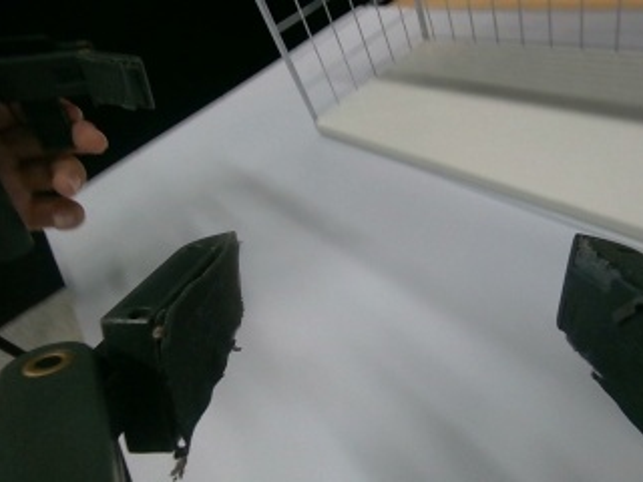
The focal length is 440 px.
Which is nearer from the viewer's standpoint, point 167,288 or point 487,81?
point 167,288

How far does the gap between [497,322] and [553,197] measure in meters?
0.08

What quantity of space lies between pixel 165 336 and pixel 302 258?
228mm

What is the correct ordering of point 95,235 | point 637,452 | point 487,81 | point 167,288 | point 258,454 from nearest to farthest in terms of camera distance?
point 167,288 < point 637,452 < point 258,454 < point 487,81 < point 95,235

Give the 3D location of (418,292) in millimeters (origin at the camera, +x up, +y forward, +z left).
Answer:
(-28, 237, -54)

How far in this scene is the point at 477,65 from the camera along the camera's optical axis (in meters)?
0.36

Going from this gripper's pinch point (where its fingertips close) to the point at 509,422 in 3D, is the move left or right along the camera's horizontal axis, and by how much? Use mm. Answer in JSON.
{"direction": "right", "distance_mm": 59}

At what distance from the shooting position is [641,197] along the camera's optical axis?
20.4 cm

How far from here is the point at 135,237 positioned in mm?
399

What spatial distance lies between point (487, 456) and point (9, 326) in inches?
59.50

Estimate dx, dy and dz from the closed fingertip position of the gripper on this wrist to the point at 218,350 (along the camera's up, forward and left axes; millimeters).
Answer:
(-14, -28, 37)

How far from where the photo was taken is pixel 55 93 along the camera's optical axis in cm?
22.8

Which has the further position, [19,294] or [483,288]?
[19,294]

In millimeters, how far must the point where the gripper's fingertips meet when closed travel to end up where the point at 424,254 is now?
149

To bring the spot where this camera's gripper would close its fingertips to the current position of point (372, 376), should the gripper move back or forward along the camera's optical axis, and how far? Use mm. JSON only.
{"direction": "forward", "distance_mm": 101}

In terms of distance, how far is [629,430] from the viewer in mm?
153

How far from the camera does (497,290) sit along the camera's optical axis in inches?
8.57

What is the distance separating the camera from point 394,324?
0.750ft

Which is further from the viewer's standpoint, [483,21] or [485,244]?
[483,21]

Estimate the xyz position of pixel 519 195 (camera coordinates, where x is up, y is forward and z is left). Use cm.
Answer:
(2.6, 24.5, -11.5)

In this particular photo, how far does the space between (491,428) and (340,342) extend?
8.7cm

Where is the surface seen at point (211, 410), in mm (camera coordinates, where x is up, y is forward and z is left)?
(-90, 236, 57)

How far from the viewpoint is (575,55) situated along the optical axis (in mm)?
312

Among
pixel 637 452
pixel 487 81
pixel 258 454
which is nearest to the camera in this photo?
pixel 637 452

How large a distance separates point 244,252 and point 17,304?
128.7 cm

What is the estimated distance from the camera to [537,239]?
22.9 cm

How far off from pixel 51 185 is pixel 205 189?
0.16 metres
